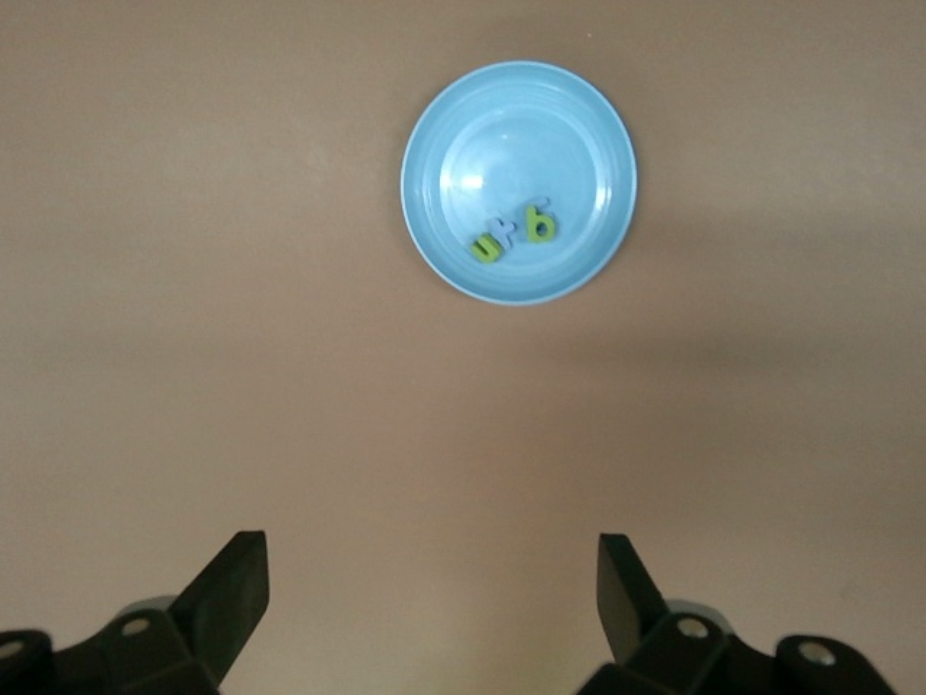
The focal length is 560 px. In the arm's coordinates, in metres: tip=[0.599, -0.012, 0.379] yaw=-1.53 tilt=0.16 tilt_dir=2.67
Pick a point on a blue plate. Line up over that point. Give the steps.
Blue plate: pixel (518, 136)
Where the gripper would land: (488, 327)
Offset right in the picture ≈ 0.028 m
Offset up in the picture ≈ 0.170 m
Picture right, in the arm's axes = (cos(yaw), sin(yaw)) = (cos(-1.53), sin(-1.53)) = (0.041, -0.999)
Picture up, in the arm's axes = (-sin(yaw), cos(yaw)) = (0.999, 0.041)
Move = offset right · picture right + offset up · picture up = 0.028 · (0.041, -0.999) + 0.170 · (0.999, 0.041) = (0.171, -0.021) m
Target = tip + move = (0.599, -0.012) + (0.171, -0.021) = (0.770, -0.033) m
Length of the move = √(0.171² + (-0.021)²) = 0.172 m
Already lined up (within 0.02 m)? 0.172 ≥ 0.02, so no
